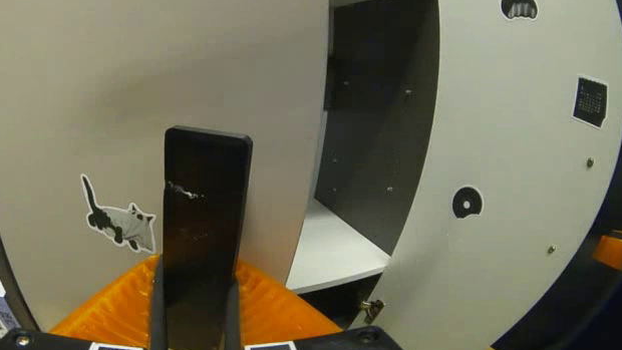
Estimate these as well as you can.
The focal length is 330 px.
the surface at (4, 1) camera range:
7.1cm
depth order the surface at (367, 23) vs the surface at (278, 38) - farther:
the surface at (367, 23)
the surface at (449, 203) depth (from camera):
38.3cm
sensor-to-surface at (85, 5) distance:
8.6cm
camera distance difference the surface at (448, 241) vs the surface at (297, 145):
26.1cm
